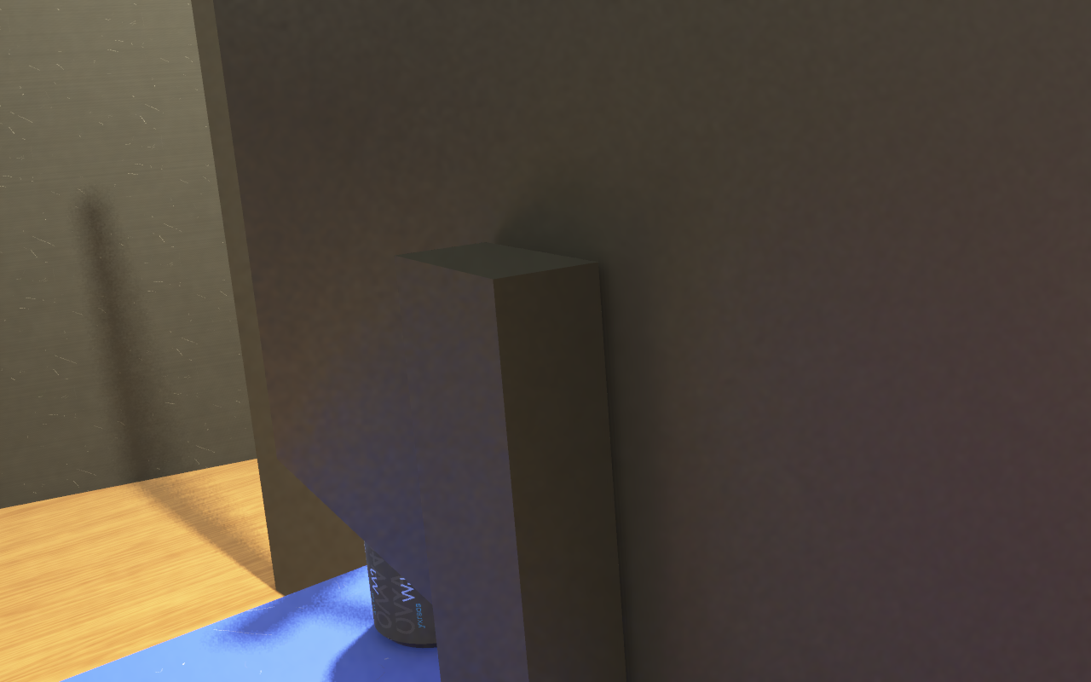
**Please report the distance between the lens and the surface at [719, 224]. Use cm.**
Roughly 19.1 centimetres

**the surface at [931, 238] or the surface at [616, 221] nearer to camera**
The surface at [931, 238]

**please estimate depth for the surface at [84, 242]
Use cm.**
Roughly 275.7 centimetres

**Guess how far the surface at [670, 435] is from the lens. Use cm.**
Roughly 21.7 centimetres

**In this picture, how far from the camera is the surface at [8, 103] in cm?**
Roughly 263.4 centimetres

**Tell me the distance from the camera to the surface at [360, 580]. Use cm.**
Roughly 74.2 centimetres

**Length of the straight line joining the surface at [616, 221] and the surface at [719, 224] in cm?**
Roughly 3.4 centimetres

